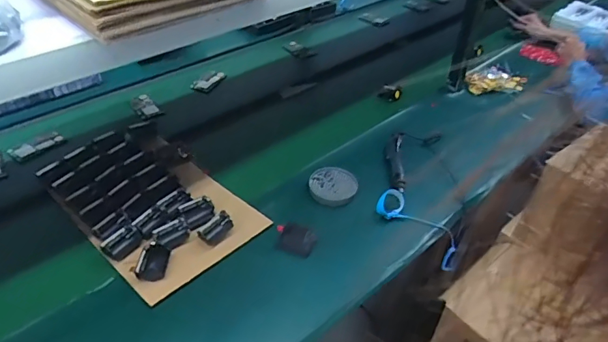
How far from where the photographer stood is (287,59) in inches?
68.72

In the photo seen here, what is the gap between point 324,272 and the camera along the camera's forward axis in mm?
926

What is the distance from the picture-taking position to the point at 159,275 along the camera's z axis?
34.05 inches

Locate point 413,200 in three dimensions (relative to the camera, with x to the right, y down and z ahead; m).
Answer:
(0.256, 0.070, 1.061)

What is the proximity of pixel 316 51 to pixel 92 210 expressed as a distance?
110.8 centimetres

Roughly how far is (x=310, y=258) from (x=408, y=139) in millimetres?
470

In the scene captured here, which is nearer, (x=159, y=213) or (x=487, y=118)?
(x=159, y=213)

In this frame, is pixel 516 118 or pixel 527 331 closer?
pixel 527 331

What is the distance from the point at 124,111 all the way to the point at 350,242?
813mm

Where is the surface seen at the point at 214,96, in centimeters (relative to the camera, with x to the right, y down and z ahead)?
(-30.4, -25.2, 157.2)

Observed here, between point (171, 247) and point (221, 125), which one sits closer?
point (171, 247)

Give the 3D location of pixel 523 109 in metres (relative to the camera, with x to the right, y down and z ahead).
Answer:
(0.651, -0.181, 1.345)

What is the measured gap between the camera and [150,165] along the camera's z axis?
1133 millimetres

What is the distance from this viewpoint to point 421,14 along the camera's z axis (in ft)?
6.275

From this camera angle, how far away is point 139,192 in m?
1.026

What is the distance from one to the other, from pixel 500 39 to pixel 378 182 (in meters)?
0.881

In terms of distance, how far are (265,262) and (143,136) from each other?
53.6 centimetres

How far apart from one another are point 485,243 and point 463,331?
0.347 m

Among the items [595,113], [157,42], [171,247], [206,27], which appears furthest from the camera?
[595,113]

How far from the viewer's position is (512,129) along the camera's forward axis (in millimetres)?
1306

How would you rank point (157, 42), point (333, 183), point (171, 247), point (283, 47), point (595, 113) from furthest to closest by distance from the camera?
point (283, 47) → point (595, 113) → point (333, 183) → point (171, 247) → point (157, 42)

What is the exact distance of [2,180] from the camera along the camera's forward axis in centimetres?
112.4

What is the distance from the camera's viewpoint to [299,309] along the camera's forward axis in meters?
0.869
